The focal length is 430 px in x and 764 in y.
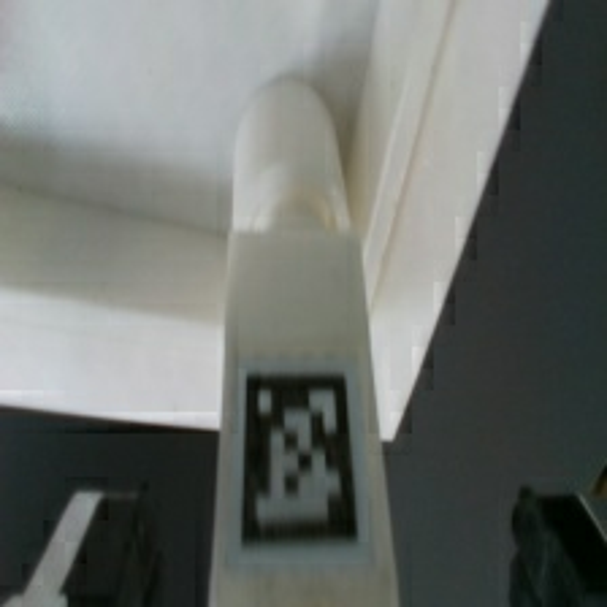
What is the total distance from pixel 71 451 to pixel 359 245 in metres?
0.145

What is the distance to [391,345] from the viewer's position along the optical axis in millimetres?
134

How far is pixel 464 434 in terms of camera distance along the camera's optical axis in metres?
0.204

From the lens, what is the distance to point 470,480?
21.9cm

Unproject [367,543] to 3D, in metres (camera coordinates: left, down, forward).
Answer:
(-0.010, 0.024, 0.075)

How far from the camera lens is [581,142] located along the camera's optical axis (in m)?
0.149

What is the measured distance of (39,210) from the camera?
0.129 m

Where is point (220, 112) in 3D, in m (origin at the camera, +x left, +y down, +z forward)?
(0.026, -0.031, 0.127)

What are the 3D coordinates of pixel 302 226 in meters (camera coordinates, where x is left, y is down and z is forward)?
(0.001, -0.010, 0.105)

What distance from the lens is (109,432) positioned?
17.9 cm

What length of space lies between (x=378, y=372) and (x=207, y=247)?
6.0cm

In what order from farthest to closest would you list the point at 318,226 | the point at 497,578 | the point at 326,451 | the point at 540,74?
the point at 497,578
the point at 540,74
the point at 318,226
the point at 326,451

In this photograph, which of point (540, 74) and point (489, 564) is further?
point (489, 564)

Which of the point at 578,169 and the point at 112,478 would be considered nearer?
the point at 578,169

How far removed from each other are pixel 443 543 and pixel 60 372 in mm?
196

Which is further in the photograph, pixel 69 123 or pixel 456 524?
pixel 456 524

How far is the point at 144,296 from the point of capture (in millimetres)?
124

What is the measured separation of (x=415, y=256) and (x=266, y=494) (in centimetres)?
6.4

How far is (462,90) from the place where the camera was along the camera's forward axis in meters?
0.103

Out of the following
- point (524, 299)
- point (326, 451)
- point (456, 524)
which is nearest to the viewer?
point (326, 451)

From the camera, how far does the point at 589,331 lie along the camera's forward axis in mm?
188

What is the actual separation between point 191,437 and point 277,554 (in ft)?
0.397

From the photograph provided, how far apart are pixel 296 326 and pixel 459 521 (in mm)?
177
